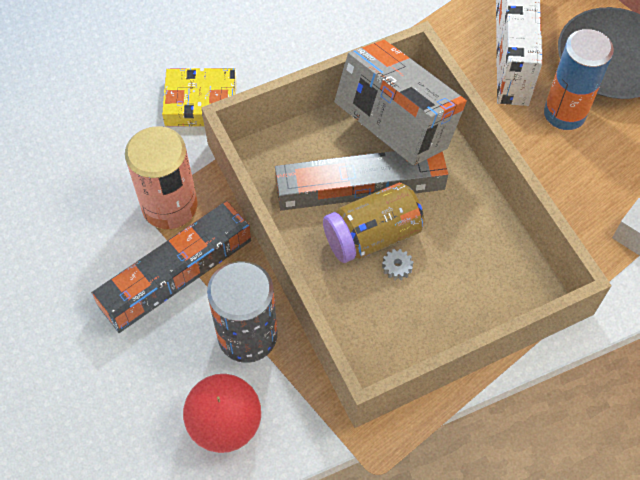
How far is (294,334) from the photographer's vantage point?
107.4cm

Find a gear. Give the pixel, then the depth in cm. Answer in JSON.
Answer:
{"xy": [394, 269], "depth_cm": 109.6}

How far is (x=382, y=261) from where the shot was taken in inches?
43.86

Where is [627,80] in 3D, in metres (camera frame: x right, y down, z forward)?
(0.391, -0.203, 1.237)

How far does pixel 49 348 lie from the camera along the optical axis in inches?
42.01

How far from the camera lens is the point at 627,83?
1235 millimetres

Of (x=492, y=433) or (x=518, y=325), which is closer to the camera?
(x=518, y=325)

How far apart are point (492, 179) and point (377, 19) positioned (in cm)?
28.5

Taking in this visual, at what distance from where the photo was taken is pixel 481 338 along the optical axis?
0.991m

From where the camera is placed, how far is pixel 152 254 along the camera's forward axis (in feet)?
3.533

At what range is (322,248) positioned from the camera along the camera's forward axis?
44.17 inches

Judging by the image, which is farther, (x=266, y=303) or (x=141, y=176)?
(x=141, y=176)

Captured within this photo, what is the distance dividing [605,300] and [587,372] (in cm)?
86.8

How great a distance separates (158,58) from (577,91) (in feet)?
1.734

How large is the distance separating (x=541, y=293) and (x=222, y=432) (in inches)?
15.51

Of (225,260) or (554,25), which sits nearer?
(225,260)

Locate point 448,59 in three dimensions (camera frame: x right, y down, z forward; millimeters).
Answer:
(154, -216, 1163)

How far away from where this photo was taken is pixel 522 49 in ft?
3.796
